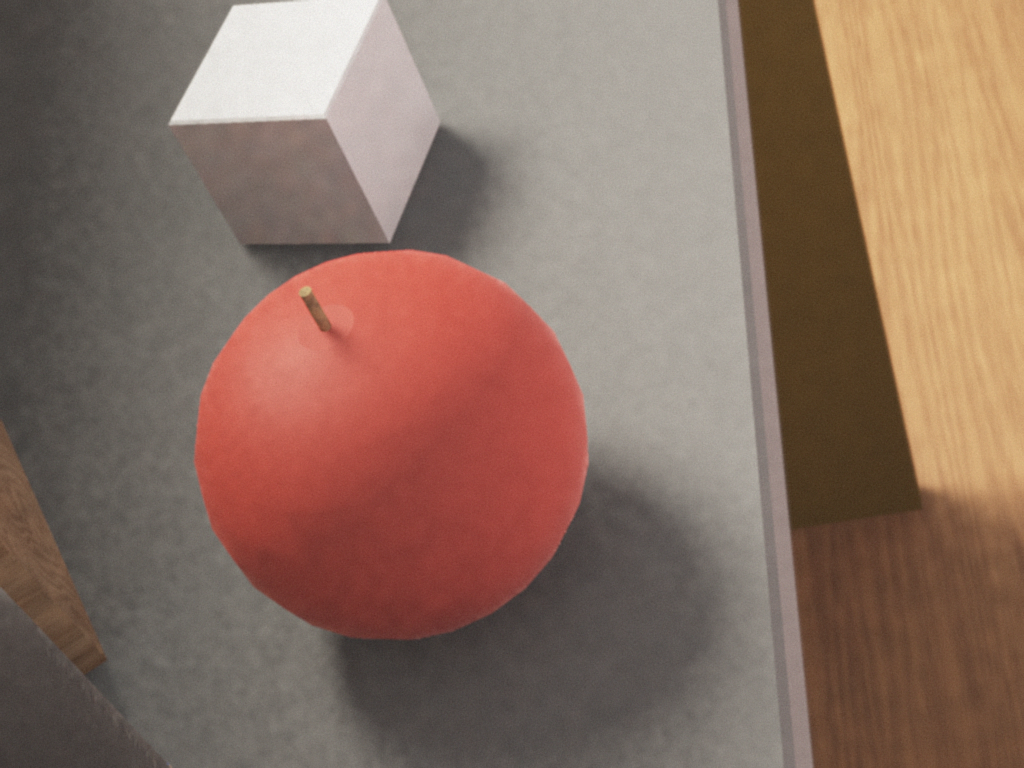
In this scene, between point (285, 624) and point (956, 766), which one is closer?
point (285, 624)

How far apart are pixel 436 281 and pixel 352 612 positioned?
0.066 metres

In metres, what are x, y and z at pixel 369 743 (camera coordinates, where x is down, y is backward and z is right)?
(0.074, -0.352, -0.029)

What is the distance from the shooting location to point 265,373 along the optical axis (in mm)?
325

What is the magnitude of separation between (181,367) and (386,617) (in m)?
0.138

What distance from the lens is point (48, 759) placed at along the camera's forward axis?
13.3 cm

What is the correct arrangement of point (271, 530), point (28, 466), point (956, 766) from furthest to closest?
point (956, 766), point (28, 466), point (271, 530)

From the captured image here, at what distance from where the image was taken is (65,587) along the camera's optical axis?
393 mm

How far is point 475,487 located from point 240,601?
0.093m

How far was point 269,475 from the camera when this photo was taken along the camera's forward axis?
0.319m

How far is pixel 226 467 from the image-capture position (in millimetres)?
327

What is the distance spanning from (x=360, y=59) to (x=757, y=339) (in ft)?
0.406

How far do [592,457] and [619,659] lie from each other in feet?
0.174

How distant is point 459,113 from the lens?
1.558 ft

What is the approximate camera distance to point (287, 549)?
32.2 cm

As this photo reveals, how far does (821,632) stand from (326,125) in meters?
0.786

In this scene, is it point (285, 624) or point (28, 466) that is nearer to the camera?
point (285, 624)

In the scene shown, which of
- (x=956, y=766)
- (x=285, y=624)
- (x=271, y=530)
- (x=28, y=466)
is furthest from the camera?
(x=956, y=766)

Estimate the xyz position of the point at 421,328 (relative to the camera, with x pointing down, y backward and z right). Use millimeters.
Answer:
(-10, -322, -17)

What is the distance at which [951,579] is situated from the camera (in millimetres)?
1125

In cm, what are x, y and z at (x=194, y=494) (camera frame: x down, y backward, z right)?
(2.6, -41.2, -7.6)

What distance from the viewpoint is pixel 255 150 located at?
43.3 cm
